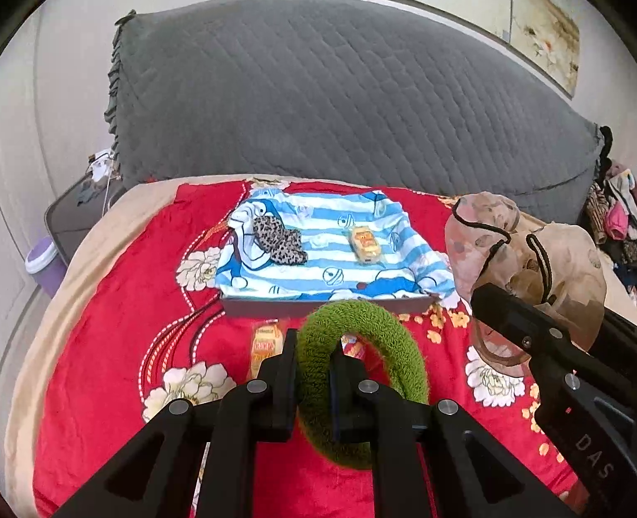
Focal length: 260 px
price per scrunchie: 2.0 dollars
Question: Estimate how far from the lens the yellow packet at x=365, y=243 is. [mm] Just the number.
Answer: 446

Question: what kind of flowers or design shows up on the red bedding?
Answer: it has big white flowers along with smaller gold ones and curving lines.

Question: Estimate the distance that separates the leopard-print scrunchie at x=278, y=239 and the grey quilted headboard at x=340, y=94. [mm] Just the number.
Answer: 477

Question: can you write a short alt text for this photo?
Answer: a black robot gripper reaches over a bed with hair scrunchies and small packets on it.

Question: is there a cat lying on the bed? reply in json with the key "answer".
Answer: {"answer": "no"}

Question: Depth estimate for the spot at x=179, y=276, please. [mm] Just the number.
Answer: 368

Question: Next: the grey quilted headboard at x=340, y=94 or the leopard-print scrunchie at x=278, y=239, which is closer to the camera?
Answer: leopard-print scrunchie

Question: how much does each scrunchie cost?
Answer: each scrunchie costs 2.0 dollars.

